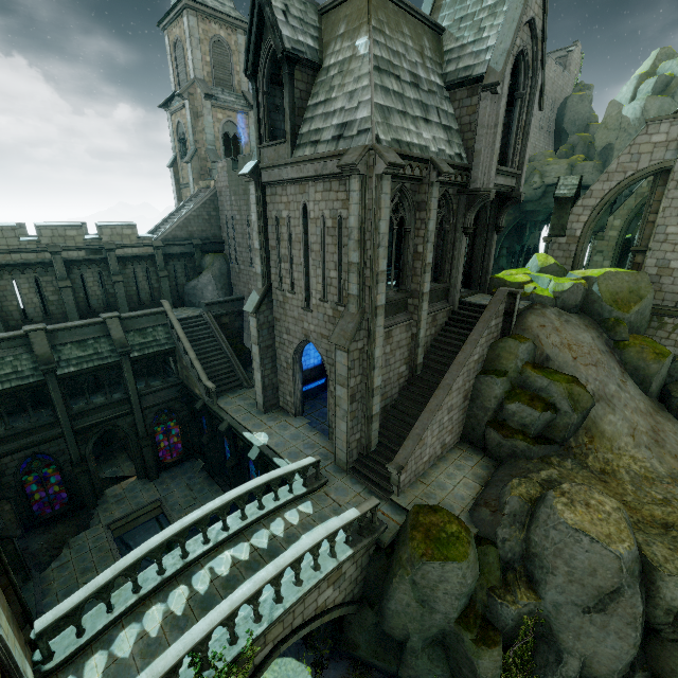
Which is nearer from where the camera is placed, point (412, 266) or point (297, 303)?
point (412, 266)

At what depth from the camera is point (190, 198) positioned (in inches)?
1093

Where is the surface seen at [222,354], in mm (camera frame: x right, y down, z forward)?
(-7993, 1058, 23359)

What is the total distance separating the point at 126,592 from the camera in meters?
9.56

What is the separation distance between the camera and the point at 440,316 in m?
17.2

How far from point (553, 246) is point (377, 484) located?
18.3m

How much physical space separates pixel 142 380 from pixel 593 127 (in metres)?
59.5

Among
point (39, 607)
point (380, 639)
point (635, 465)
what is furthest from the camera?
point (39, 607)

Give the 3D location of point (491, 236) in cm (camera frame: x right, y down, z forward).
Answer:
(860, -578, 1917)

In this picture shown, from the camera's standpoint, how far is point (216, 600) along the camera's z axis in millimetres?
9516

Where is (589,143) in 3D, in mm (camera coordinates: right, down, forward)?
(29239, -22810, 39562)

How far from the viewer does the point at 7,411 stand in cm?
2052

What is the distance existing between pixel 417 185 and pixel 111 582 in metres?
16.4

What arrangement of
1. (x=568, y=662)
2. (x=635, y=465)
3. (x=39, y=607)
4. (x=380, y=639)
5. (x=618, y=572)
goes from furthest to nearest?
(x=39, y=607), (x=635, y=465), (x=380, y=639), (x=568, y=662), (x=618, y=572)

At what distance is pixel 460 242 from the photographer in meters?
16.8

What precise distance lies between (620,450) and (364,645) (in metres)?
12.7

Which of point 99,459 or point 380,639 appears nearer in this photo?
point 380,639

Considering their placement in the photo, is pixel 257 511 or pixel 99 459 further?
pixel 99 459

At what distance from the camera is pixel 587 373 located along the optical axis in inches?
613

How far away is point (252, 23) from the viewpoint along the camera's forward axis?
13.4 meters

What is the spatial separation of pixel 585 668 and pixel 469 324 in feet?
41.9

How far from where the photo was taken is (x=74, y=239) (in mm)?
20844

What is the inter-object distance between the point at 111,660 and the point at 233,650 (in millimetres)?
3181
